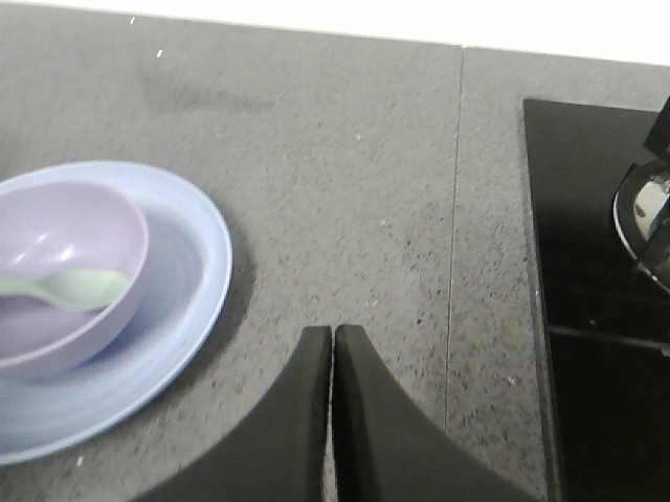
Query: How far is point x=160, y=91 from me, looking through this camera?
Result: 20.8 in
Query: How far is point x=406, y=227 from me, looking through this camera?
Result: 15.3 in
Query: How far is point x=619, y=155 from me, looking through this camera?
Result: 17.7 in
